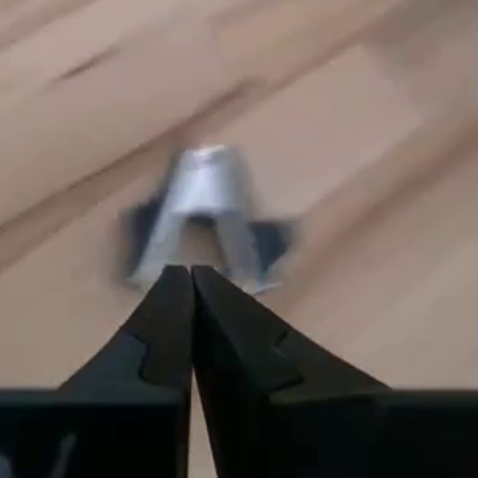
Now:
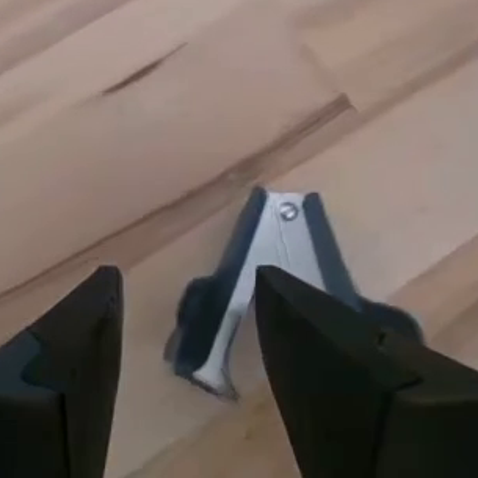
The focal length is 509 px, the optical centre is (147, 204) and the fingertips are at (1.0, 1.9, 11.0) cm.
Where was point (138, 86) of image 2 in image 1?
[88, 74]
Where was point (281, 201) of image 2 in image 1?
[203, 151]
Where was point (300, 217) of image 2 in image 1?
[221, 161]
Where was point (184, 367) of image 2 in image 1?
[119, 277]
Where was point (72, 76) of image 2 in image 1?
[34, 66]
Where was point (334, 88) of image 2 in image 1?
[237, 75]
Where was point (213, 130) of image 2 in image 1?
[148, 106]
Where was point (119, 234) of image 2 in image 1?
[79, 184]
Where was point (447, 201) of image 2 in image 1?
[326, 153]
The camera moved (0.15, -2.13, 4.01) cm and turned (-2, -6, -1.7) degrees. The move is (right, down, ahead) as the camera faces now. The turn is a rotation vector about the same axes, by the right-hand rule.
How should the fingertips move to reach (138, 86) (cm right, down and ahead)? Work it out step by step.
In image 1: (88, 74)
Lens distortion: small
Without the rotation = (88, 74) rotated by (2, 6, 1.7) degrees = (145, 55)
Shift in y = 55 − 86 = -31 px
Pixels from centre = 55 − 204 = -149 px
Depth = (focal length × move down − pixels from centre × move ahead) ÷ shift = (509 × (-2.13) − (-149) × 4.01) ÷ (-31) = (-1084.17 − (-597.49)) ÷ (-31) = -486.68 ÷ (-31) = 15.7 cm
Right of the camera = (x − centre x) × depth ÷ focal length = (138 − 147) × 15.7 ÷ 509 = -0.3 cm
Down from the camera = (y − centre y) × depth ÷ focal length = (86 − 204) × 15.7 ÷ 509 = -3.6 cm
From the fingertips = (right, down, depth) − fingertips = (-0.3, -3.6, 15.7) − (1.0, 1.9, 11.0) = (-1.3, -5.5, 4.7) cm
Would closing now pinch that exact spot? no
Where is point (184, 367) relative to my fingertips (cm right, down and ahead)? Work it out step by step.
In image 1: (119, 277)
Lens distortion: small
Without the rotation = (119, 277) rotated by (2, 6, 1.7) degrees = (170, 259)
Shift in y = 259 − 367 = -108 px
Pixels from centre = 259 − 204 = 55 px
Depth = (focal length × move down − pixels from centre × move ahead) ÷ shift = (509 × (-2.13) − 55 × 4.01) ÷ (-108) = (-1084.17 − 220.55) ÷ (-108) = -1304.72 ÷ (-108) = 12.1 cm
Right of the camera = (x − centre x) × depth ÷ focal length = (184 − 147) × 12.1 ÷ 509 = 0.9 cm
Down from the camera = (y − centre y) × depth ÷ focal length = (367 − 204) × 12.1 ÷ 509 = 3.9 cm
From the fingertips = (right, down, depth) − fingertips = (0.9, 3.9, 12.1) − (1.0, 1.9, 11.0) = (-0.1, 2.0, 1.1) cm
Would closing now pinch that exact spot? no
